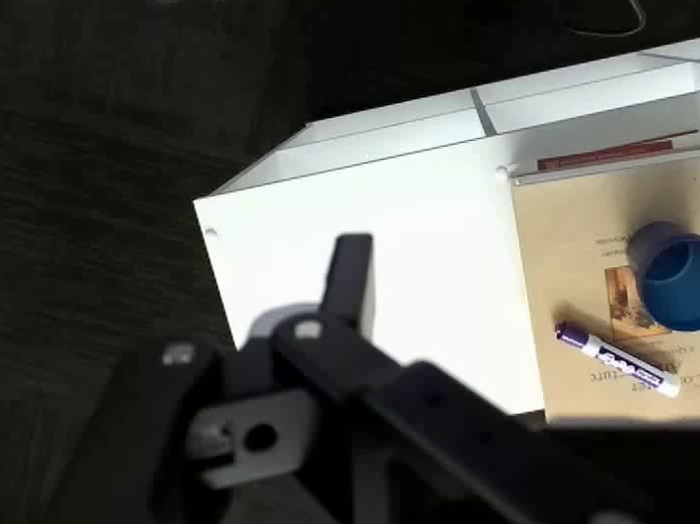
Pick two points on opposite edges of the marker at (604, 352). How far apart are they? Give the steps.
True size ~ 12.3 cm
Edge pixels: (556, 328), (679, 390)
Size in the image = sqrt((679 - 556)**2 + (390 - 328)**2) = 138 px
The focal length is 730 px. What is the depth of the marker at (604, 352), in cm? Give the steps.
Depth = focal length * true size / size in the image = 730 * 12.3 / 138 = 65.1 cm
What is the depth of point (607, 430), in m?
0.098
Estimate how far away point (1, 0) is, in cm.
128.7
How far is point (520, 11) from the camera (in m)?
1.284
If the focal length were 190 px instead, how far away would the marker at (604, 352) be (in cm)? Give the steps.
Depth = focal length * true size / size in the image = 190 * 12.3 / 138 = 16.9 cm
